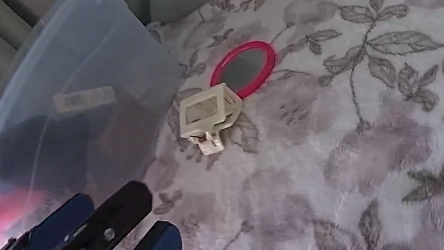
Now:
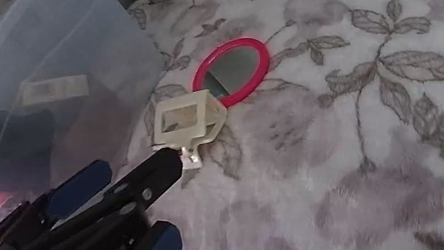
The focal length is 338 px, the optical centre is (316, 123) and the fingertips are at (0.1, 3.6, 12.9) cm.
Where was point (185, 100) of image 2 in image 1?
[206, 94]
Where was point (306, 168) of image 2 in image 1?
[313, 135]
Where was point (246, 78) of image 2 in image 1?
[256, 73]
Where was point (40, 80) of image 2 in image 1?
[72, 92]
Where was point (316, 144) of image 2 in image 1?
[320, 115]
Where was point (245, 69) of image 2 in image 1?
[255, 66]
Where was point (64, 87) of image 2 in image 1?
[94, 97]
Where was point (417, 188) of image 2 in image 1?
[406, 137]
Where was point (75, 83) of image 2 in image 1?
[104, 93]
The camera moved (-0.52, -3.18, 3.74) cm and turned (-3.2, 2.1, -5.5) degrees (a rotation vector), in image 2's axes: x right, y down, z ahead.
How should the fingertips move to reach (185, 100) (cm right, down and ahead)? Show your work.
In image 1: (206, 94)
Lens distortion: small
Without the rotation = (206, 94) rotated by (3.2, -2.1, 5.5) degrees = (196, 63)
Shift in y = 63 - 100 = -37 px
Pixels from centre = 63 - 123 = -60 px
Depth = (focal length × move down - pixels from centre × move ahead) / shift = (338 × (-3.18) - (-60) × 3.74) / (-37) = (-1074.84 - (-224.4)) / (-37) = -850.44 / (-37) = 23.0 cm
Right of the camera ≈ -9.4 cm
Down from the camera ≈ -1.6 cm
From the fingertips = (right, down, depth) - fingertips = (-9.4, -1.6, 23.0) - (0.1, 3.6, 12.9) = (-9.5, -5.2, 10.1) cm
Between the fingers? no
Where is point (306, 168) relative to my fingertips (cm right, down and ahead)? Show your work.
In image 1: (313, 135)
Lens distortion: small
Without the rotation = (313, 135) rotated by (3.2, -2.1, 5.5) degrees = (300, 115)
Shift in y = 115 - 168 = -53 px
Pixels from centre = 115 - 123 = -8 px
Depth = (focal length × move down - pixels from centre × move ahead) / shift = (338 × (-3.18) - (-8) × 3.74) / (-53) = (-1074.84 - (-29.92)) / (-53) = -1044.92 / (-53) = 19.7 cm
Right of the camera = (x - centre x) × depth / focal length = (306 - 316) × 19.7 / 338 = -0.6 cm
Down from the camera = (y - centre y) × depth / focal length = (168 - 123) × 19.7 / 338 = 2.6 cm
From the fingertips = (right, down, depth) - fingertips = (-0.6, 2.6, 19.7) - (0.1, 3.6, 12.9) = (-0.7, -1.0, 6.8) cm
Between the fingers? no
